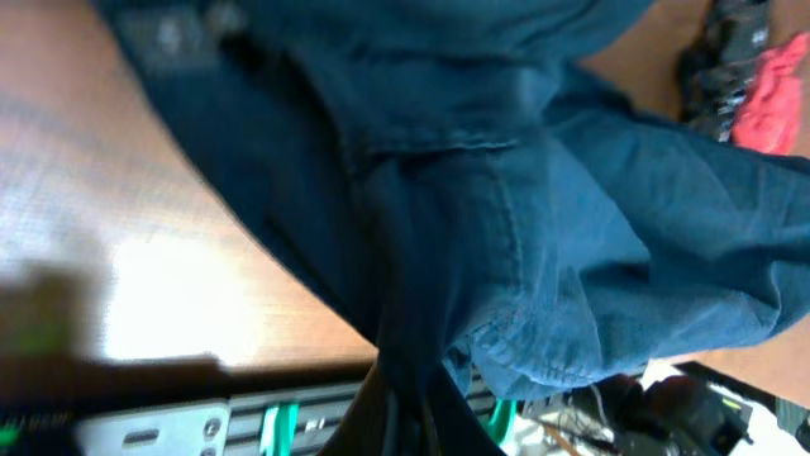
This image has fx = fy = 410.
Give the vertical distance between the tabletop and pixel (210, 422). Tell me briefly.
It's 0.023 metres up.
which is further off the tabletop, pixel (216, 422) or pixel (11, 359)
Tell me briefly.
Pixel (216, 422) is higher.
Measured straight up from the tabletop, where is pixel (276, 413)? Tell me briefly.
Its height is 0.016 metres.
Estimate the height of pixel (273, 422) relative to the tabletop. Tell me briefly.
Its height is 0.017 metres.
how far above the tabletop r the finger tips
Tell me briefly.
I'd estimate 0.188 metres.
